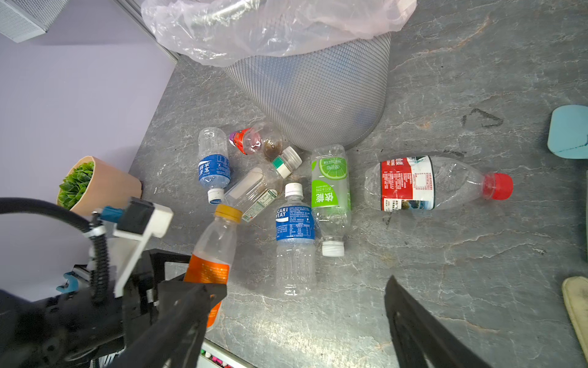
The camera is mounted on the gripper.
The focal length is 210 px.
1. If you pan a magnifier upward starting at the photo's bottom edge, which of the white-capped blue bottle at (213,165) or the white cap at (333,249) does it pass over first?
the white cap
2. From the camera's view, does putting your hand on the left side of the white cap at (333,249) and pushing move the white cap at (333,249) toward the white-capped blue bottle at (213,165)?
no
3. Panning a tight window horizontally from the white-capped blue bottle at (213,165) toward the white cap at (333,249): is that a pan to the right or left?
right
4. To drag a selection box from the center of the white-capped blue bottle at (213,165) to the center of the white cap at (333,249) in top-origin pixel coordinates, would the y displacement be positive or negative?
positive
